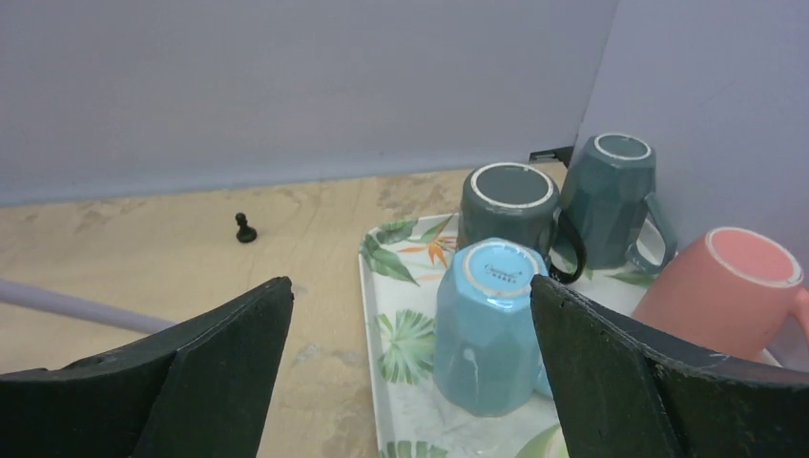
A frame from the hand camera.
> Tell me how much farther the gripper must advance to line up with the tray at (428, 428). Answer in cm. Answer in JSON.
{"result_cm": 1.7}
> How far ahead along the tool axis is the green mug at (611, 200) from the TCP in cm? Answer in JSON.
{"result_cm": 18.3}
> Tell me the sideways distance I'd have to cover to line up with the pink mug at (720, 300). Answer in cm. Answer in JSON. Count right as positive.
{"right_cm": 20.3}
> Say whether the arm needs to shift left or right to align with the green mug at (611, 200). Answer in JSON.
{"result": "right"}
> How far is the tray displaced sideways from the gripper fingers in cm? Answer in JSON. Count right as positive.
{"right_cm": 1.4}
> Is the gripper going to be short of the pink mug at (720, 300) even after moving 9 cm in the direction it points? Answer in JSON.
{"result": false}
